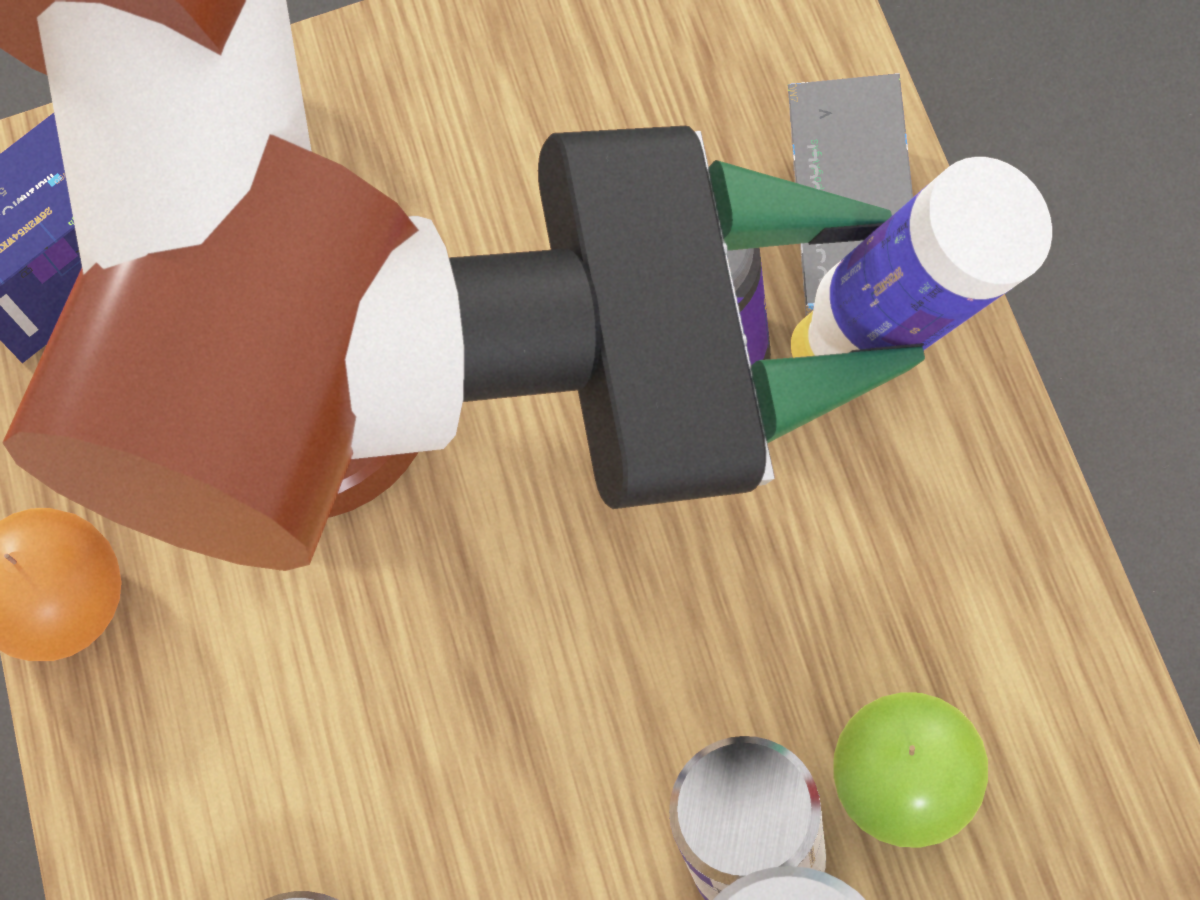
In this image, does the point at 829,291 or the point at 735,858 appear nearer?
the point at 829,291

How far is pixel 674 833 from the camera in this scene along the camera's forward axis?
0.866 metres

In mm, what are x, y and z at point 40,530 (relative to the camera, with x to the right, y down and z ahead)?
(-285, 41, 1013)

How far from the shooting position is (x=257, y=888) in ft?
3.285

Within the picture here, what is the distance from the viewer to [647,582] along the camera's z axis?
1.036 m

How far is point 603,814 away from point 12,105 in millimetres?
1284

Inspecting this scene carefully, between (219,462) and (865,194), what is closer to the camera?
(219,462)

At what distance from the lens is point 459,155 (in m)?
1.145

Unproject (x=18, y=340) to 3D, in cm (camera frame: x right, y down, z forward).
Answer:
(-32.5, -6.1, 111.2)

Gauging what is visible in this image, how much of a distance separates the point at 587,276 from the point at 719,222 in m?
0.067

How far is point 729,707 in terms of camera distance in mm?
1006

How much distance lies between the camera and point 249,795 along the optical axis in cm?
102.0

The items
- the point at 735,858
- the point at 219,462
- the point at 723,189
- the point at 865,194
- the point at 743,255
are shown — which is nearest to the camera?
the point at 219,462

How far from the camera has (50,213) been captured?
1.080 metres

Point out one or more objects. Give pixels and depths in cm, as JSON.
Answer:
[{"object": "bottle", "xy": [932, 262], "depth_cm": 66.8}]

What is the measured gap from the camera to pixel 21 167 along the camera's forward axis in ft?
3.586

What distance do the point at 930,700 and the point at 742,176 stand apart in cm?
33.2

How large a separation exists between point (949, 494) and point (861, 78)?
8.73 inches
